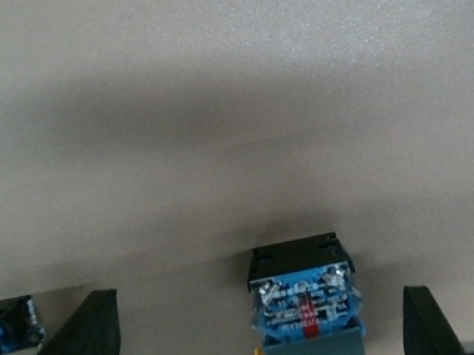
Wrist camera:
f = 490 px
Query: Before grasping the yellow button @ (306, 312), what lateral and vertical alignment move is needed?
Result: 0.6 in to the right, 0.1 in down
